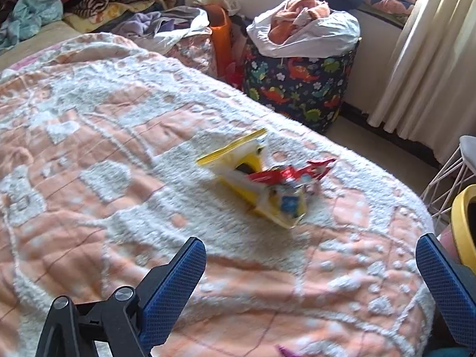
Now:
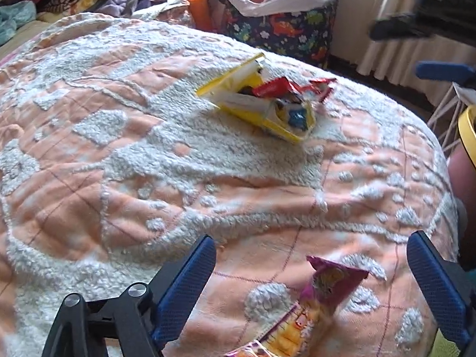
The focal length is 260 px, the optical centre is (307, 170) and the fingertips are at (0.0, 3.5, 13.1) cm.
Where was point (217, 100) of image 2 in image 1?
[217, 173]
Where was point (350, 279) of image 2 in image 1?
out of view
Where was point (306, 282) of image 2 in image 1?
out of view
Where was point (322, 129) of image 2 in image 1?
[313, 213]
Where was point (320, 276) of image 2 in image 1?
out of view
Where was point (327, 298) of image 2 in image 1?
out of view
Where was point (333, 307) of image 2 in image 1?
out of view
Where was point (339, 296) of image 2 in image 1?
out of view
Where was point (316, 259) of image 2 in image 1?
[282, 350]
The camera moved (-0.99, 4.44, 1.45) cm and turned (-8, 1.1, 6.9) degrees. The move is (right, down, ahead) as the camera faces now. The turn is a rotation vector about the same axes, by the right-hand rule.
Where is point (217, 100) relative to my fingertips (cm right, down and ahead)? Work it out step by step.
Match in image 1: (217, 173)
Lens distortion: too large to triangulate
Estimated depth ≈ 22.5 cm
Right of the camera ≈ -8.4 cm
Down from the camera ≈ -6.5 cm
From the fingertips = (right, down, depth) - fingertips = (-8.4, -6.5, 22.5) - (0.0, 3.5, 13.1) = (-8.4, -10.0, 9.4) cm
Between the fingers? no
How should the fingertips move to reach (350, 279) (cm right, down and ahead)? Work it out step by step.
Match in image 1: out of view, so can't triangulate
Estimated depth ≈ 11.9 cm
Right of the camera ≈ 2.1 cm
Down from the camera ≈ 5.4 cm
From the fingertips = (right, down, depth) - fingertips = (2.1, 5.4, 11.9) - (0.0, 3.5, 13.1) = (2.1, 1.9, -1.2) cm
Between the fingers? maybe
